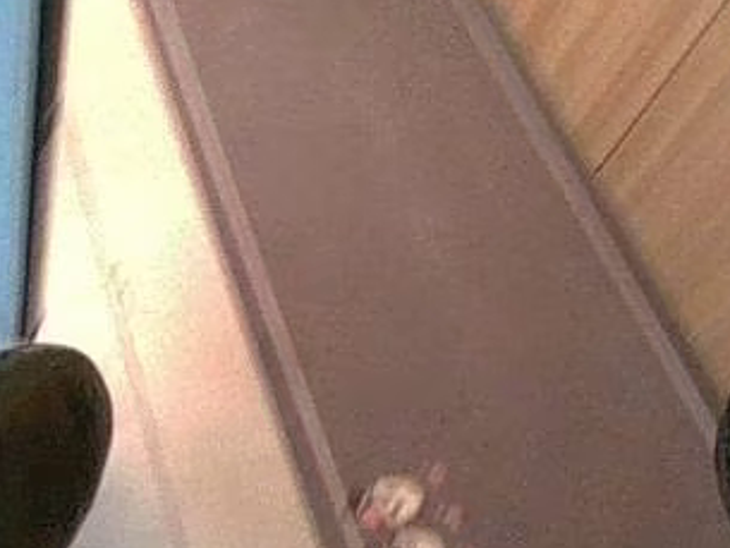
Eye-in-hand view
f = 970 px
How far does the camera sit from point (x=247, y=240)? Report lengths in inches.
~39.4 inches.

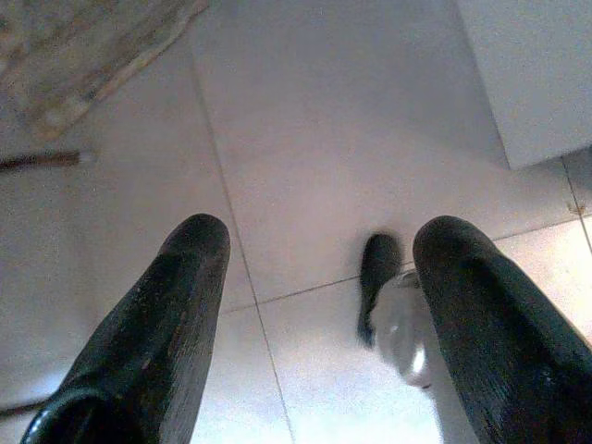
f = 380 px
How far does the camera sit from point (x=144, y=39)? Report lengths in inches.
~26.6 inches.

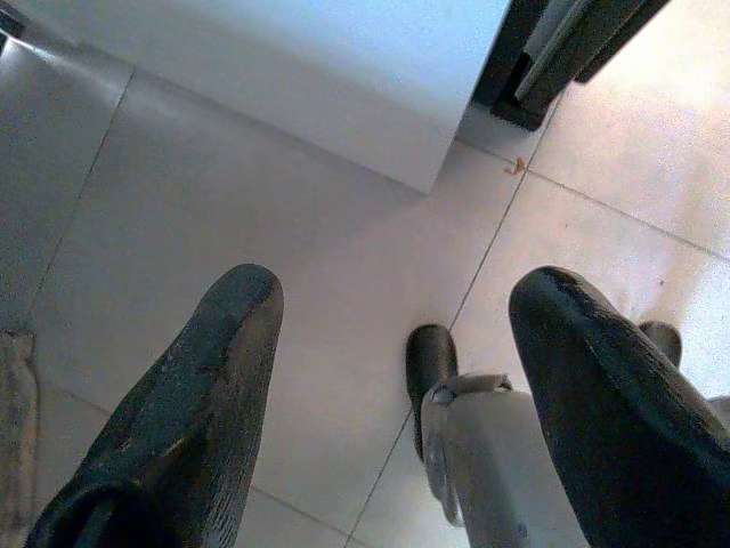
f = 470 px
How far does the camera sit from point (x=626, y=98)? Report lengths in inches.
~24.4 inches.

